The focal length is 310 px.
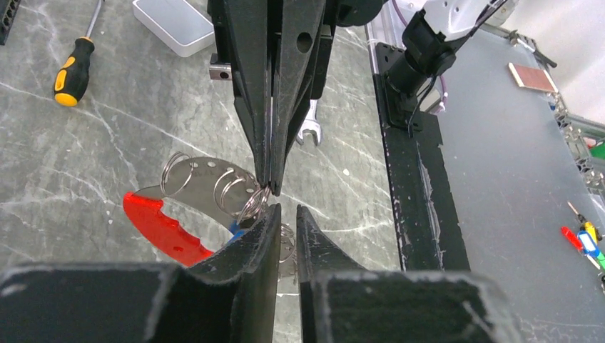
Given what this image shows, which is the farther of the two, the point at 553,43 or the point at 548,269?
the point at 553,43

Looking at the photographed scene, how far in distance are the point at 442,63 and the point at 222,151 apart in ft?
1.161

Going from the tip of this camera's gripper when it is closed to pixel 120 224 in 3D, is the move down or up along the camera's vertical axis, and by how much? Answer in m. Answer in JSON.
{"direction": "down", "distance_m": 0.037}

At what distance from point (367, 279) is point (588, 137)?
0.990 metres

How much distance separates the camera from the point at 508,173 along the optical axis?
1.911ft

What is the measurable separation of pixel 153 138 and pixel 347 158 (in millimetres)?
270

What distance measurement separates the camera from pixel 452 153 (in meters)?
0.552

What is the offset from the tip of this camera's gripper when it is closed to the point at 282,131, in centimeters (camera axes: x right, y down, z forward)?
(-0.4, -3.9, 1.0)

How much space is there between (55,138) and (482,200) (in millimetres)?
623

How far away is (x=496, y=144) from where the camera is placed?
23.94 inches

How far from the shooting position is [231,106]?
17.32 inches

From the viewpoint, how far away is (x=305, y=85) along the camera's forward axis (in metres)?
0.177

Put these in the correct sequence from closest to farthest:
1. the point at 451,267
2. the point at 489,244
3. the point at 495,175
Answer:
1. the point at 451,267
2. the point at 489,244
3. the point at 495,175

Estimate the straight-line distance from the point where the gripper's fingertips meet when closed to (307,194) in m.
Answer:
0.272

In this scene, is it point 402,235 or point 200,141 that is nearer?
point 200,141

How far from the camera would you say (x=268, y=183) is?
166 mm

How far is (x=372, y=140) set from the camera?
504 mm

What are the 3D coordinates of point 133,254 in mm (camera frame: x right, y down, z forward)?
(-177, 85, 321)

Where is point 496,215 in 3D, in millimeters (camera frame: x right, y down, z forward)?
(334, 72, 522)

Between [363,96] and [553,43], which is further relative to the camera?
[553,43]

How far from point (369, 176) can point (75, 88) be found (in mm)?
395

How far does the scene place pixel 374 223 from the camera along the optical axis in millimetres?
437

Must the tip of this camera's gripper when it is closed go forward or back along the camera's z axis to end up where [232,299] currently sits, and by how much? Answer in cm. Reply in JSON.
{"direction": "back", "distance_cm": 10.0}

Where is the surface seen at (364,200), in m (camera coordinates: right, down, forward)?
(0.091, 0.039, 0.448)

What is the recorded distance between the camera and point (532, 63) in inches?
32.19

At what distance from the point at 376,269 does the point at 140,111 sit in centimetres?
36.8

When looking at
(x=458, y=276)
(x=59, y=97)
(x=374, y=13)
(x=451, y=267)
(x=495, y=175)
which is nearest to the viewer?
(x=458, y=276)
